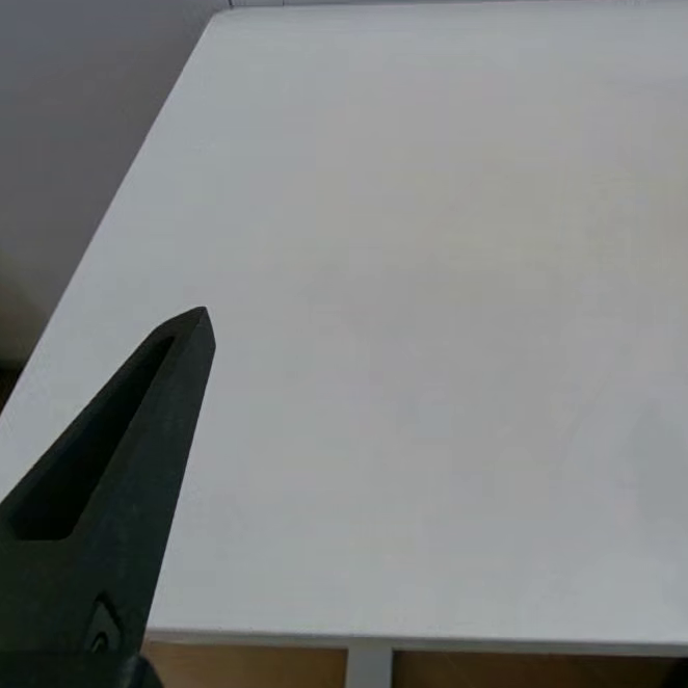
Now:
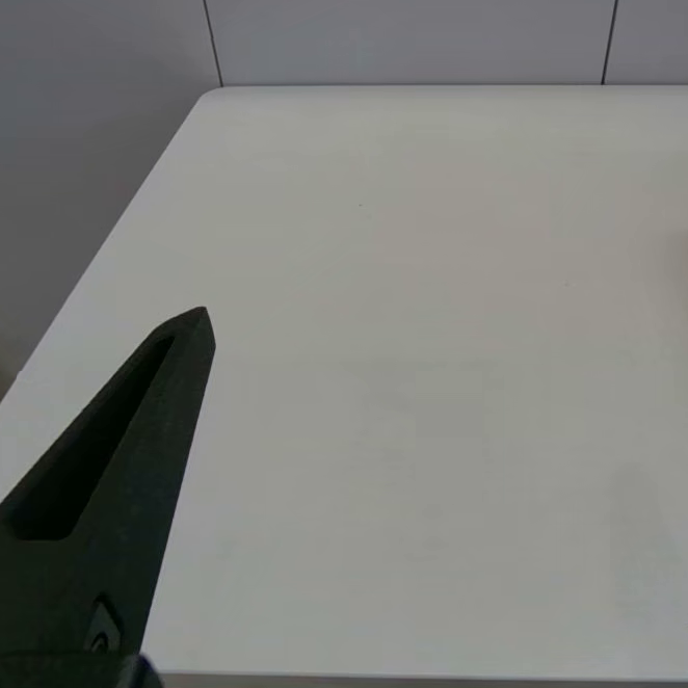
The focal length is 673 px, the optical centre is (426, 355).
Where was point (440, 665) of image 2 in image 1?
[458, 627]
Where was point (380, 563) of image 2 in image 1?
[401, 526]
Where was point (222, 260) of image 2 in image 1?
[238, 206]
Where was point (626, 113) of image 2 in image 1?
[661, 31]
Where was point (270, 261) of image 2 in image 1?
[287, 207]
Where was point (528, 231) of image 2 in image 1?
[553, 170]
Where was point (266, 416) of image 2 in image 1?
[287, 374]
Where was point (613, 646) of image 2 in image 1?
[627, 610]
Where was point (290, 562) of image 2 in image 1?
[314, 524]
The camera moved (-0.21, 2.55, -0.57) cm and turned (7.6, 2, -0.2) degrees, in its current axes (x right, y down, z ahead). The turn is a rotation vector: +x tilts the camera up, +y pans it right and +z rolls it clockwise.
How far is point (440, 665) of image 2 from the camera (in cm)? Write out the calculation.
In image 1: (458, 627)
Lens distortion: small
With the camera's turn undone = (458, 627) rotated by (-7.6, -2, 0.2) degrees = (435, 737)
Disparity in y = 737 - 665 = 72 px
Pixels from centre = 737 - 355 = 382 px
Depth = (focal length * move down - pixels from centre * move ahead) / disparity = (673 * 2.55 - 382 * (-0.57)) / 72 = (1716.15 - (-217.74)) / 72 = 1933.89 / 72 = 26.9 cm
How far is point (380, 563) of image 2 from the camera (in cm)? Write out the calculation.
In image 1: (401, 526)
Lens distortion: small
With the camera's turn undone = (401, 526) rotated by (-7.6, -2, 0.2) degrees = (375, 625)
Disparity in y = 625 - 563 = 62 px
Pixels from centre = 625 - 355 = 270 px
Depth = (focal length * move down - pixels from centre * move ahead) / disparity = (673 * 2.55 - 270 * (-0.57)) / 62 = (1716.15 - (-153.9)) / 62 = 1870.05 / 62 = 30.2 cm
